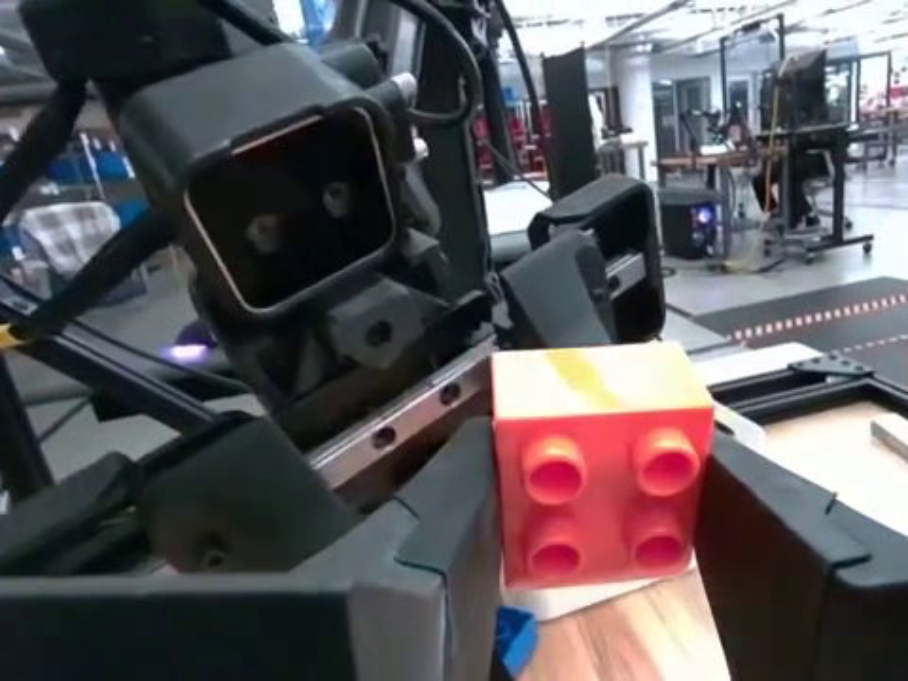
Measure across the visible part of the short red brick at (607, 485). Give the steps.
Real size ≈ 3.8 cm
Edge pixels: (599, 346), (613, 584)
Apparent size = √((613 − 599)² + (584 − 346)²) = 238 px
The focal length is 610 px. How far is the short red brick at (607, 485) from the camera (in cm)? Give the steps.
Depth = focal length × real size ÷ apparent size = 610 × 3.8 ÷ 238 = 9.7 cm
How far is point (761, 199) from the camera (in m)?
4.747
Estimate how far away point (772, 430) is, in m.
0.571
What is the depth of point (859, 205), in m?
5.310
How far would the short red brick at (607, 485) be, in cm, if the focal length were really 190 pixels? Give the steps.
Depth = focal length × real size ÷ apparent size = 190 × 3.8 ÷ 238 = 3.0 cm
